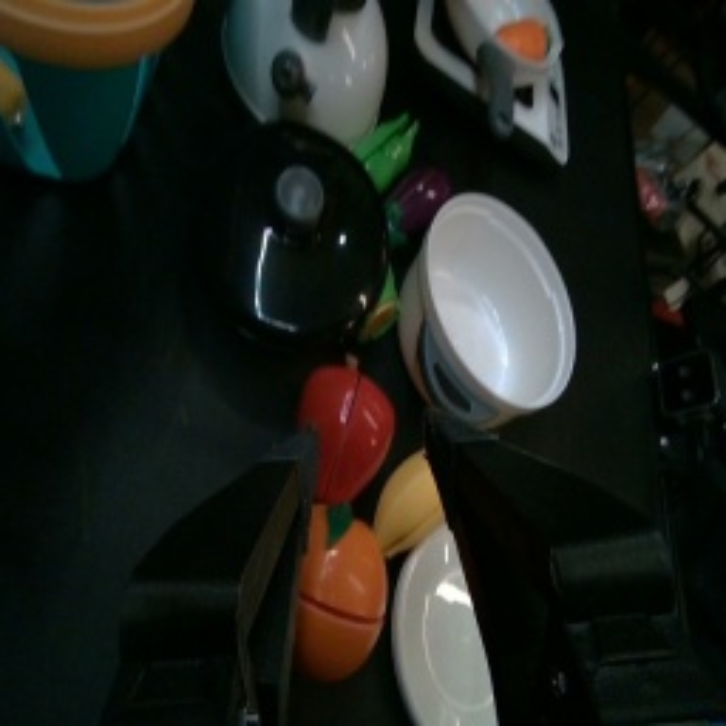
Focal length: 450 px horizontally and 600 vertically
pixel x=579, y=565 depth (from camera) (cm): 7.1
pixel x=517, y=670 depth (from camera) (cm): 9.9
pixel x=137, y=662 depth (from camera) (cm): 6.9
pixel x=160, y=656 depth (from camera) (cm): 6.9
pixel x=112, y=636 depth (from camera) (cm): 21.0
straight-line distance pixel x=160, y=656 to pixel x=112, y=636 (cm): 17.8
